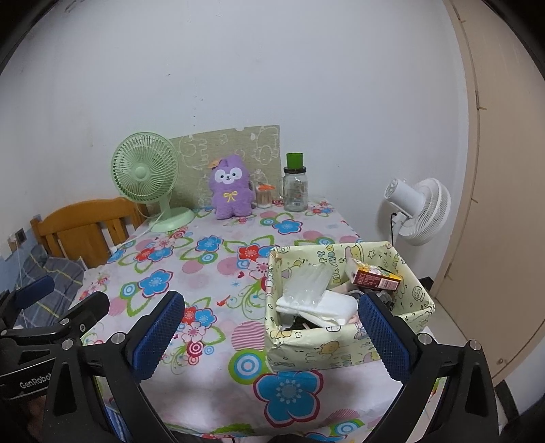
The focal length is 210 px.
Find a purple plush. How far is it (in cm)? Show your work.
Pixel: (231, 187)
Endpoints: (210, 189), (250, 184)
Size in the image = sqrt((250 - 210)**2 + (189 - 184)**2) = 40 px
Real size ~ 13.3 cm
Distance from the camera = focal length * real size / size in the image = 210 * 13.3 / 40 = 69.8 cm
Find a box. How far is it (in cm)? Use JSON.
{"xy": [340, 351], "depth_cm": 18.8}
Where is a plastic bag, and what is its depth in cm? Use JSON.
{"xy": [308, 285], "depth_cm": 24.6}
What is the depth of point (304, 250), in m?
0.310
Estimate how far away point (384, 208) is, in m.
0.864
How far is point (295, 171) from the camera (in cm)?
62.5
